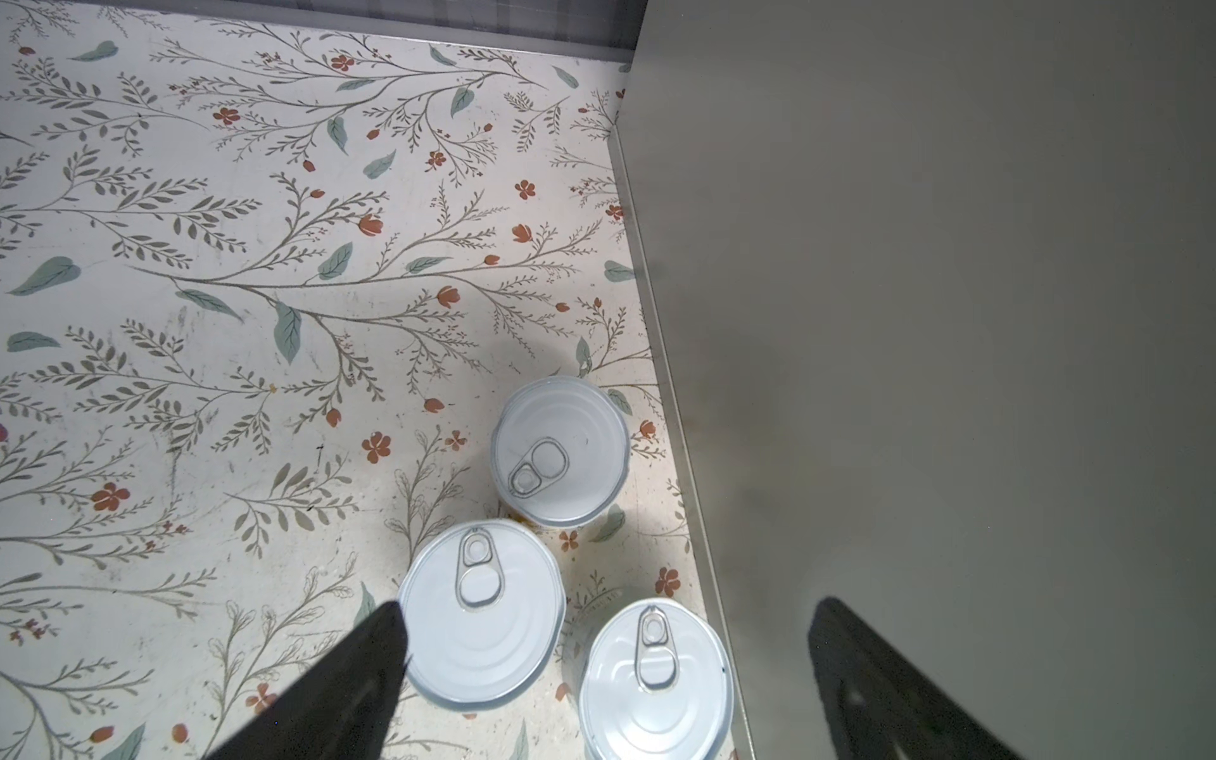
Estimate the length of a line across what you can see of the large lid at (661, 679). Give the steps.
Real size: about 7.2 cm
Opposite edges: (584, 679), (731, 679)
Size in pixels = 731 - 584 = 147 px
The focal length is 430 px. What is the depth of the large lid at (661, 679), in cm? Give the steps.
Distance from the camera = focal length * real size / size in pixels = 430 * 7.2 / 147 = 21.1 cm
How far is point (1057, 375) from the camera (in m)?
0.100
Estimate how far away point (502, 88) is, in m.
0.371
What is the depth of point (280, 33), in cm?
33.8
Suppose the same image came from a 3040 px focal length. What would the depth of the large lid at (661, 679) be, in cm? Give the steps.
Distance from the camera = focal length * real size / size in pixels = 3040 * 7.2 / 147 = 148.9 cm
